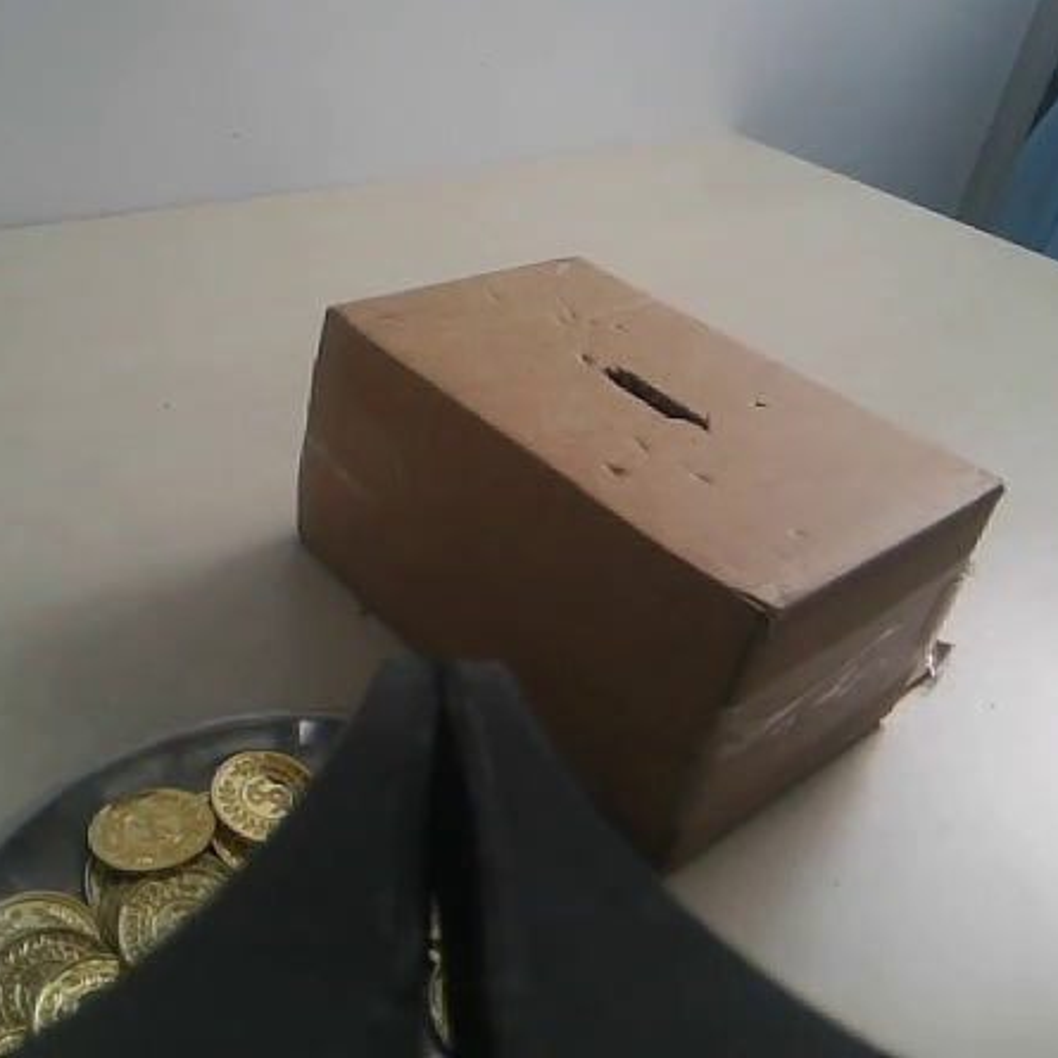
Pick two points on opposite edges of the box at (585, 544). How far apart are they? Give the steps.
Real size ≈ 22.9 cm
Edges: (311, 400), (892, 705)
Apparent size = √((892 - 311)² + (705 - 400)²) = 656 px
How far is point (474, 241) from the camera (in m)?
0.773
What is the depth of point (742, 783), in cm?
35.1
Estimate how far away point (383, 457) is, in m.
0.401
